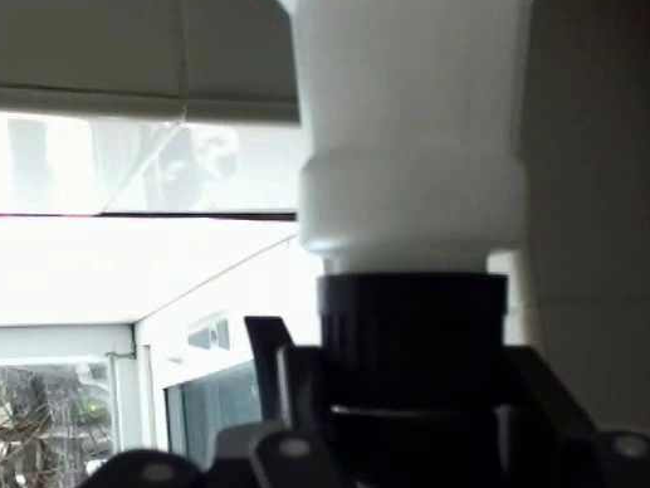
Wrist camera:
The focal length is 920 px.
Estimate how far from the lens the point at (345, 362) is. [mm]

154

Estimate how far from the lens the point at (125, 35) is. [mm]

285

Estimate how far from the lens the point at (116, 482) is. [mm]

113

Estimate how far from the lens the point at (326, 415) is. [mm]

140

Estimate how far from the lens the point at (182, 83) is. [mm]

289

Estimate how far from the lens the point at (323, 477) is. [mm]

117

